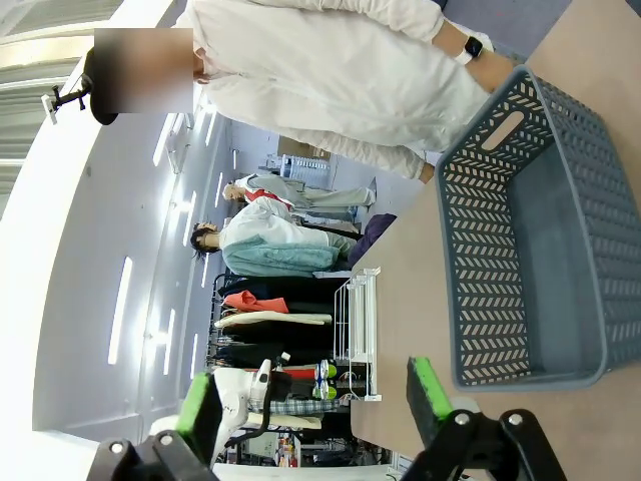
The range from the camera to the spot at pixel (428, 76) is 621 mm.
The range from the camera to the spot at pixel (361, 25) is 580 mm.
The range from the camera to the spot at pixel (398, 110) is 686 mm.
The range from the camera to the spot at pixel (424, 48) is 595 mm.
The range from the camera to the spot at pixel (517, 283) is 450 mm.
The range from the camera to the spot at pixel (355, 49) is 606 mm.
